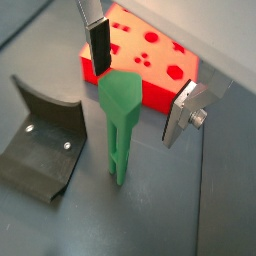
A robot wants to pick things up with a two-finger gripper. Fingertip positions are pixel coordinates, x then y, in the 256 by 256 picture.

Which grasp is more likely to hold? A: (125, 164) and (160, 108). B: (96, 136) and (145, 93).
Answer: B

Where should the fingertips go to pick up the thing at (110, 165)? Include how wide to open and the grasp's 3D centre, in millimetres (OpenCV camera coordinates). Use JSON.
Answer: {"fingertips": [[89, 108], [148, 116]], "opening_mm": 63, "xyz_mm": [-6, -12, 167]}

